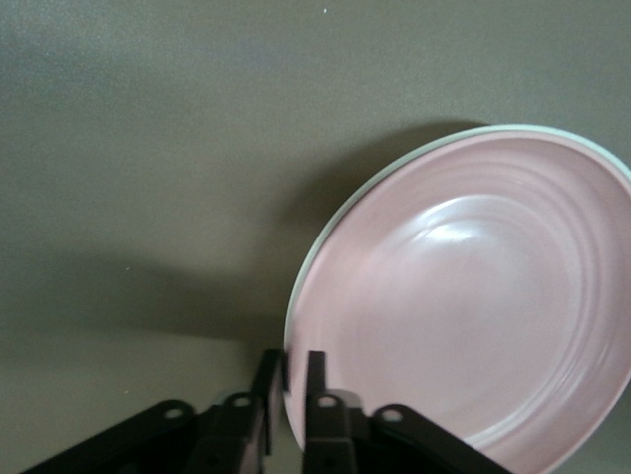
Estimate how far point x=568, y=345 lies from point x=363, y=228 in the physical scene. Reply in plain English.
The 3D distance between point x=363, y=228 and point x=568, y=345 comes to 13.4 cm.

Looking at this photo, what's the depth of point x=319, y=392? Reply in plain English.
Point x=319, y=392 lies at roughly 12.3 cm from the camera.

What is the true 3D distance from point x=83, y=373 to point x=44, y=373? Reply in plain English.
Point x=44, y=373 lies at a distance from point x=83, y=373 of about 1.7 cm.

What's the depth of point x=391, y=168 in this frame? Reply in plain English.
The z-distance from the camera to point x=391, y=168 is 16.2 cm.

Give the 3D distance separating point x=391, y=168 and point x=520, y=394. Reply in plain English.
Measured in 3D, the distance from point x=391, y=168 to point x=520, y=394 is 14.3 cm.

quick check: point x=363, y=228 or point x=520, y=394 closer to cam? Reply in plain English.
Looking at point x=363, y=228 and point x=520, y=394, what sits nearer the lens is point x=363, y=228.

